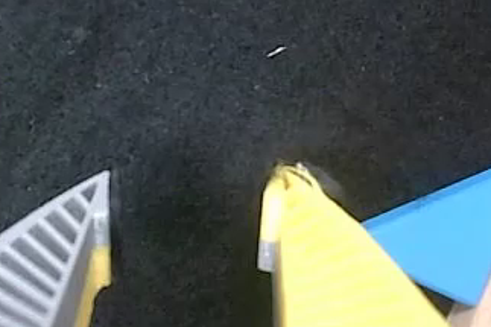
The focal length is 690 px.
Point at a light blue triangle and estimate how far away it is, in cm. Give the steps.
Position in the image: (447, 228)
Endpoints: (442, 189), (483, 287)
Size in pixels = √((483 - 442)² + (287 - 189)²) = 106 px
Physical size ≈ 2.3 cm
Distance from the camera = focal length · physical size / size in pixels = 690 · 2.3 / 106 = 15.0 cm
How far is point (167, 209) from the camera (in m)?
0.149
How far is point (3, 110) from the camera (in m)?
0.146
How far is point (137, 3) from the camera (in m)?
0.150
